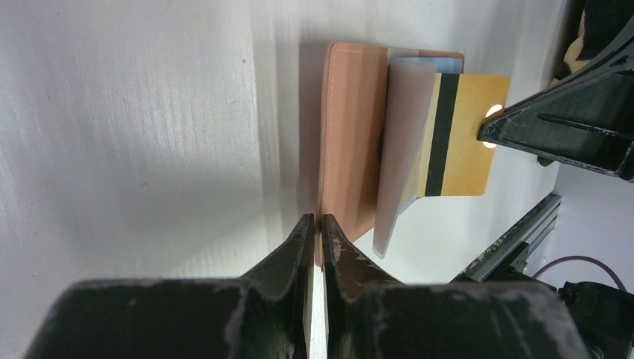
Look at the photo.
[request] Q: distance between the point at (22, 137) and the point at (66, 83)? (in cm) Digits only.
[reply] 1.9
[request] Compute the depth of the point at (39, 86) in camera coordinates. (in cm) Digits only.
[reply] 8.8
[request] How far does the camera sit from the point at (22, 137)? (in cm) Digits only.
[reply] 8.9
